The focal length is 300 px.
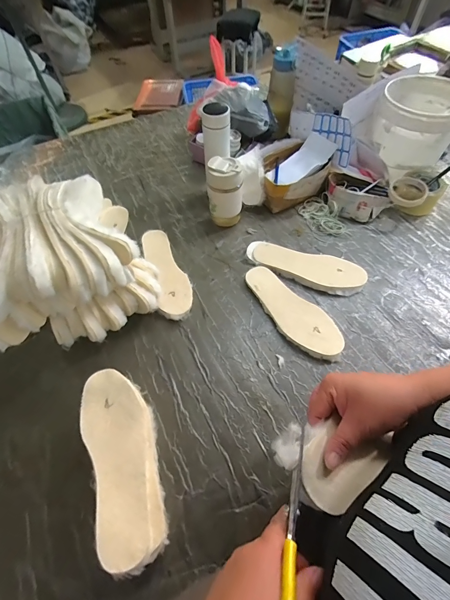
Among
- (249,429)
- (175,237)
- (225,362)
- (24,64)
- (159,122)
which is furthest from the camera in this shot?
(24,64)

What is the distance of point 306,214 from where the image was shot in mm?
786

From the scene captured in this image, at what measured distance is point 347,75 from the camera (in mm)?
781

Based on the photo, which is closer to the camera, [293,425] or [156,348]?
[293,425]

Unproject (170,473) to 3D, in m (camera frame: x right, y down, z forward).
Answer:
(-0.086, 0.274, 0.468)

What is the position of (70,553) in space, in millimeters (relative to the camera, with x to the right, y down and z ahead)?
(-215, 353, 413)

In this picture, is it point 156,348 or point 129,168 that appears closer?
point 156,348

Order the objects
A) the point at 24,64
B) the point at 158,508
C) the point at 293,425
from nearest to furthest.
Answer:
1. the point at 293,425
2. the point at 158,508
3. the point at 24,64

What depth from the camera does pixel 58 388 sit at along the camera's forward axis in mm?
545

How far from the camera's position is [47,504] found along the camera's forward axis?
44.4cm

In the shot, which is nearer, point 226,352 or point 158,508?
point 158,508

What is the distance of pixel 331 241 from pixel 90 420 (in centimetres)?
64.1

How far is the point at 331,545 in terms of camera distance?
0.209 meters

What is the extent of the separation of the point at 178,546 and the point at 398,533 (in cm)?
34.9

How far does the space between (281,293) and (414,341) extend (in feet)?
0.892

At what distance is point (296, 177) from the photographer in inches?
30.68

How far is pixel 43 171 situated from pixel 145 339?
676 mm

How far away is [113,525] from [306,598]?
25.0cm

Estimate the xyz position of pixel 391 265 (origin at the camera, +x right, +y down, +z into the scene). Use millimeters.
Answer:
(386, -80, 690)

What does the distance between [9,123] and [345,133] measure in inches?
56.58

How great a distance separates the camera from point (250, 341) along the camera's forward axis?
592 mm

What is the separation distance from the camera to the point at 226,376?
55.4cm

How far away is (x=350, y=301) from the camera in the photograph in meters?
0.637
